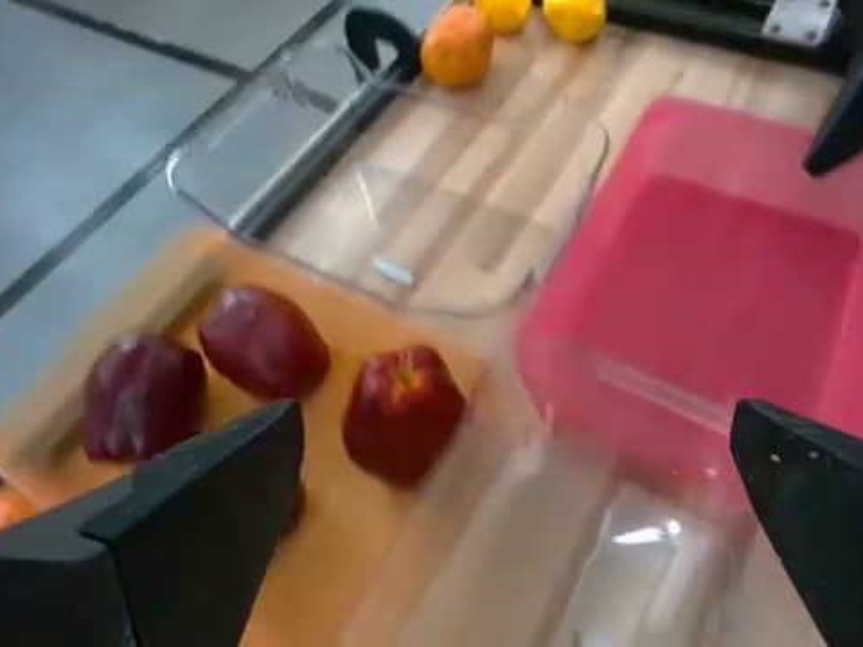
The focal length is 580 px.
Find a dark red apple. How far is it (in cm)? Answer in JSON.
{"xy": [405, 407], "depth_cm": 29.7}
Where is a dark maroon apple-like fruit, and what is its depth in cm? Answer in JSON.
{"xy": [146, 396], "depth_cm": 34.6}
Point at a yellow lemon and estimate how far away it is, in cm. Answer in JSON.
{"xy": [572, 27], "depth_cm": 56.0}
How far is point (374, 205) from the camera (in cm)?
48.1
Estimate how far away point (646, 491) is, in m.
0.34
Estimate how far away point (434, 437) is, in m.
0.31
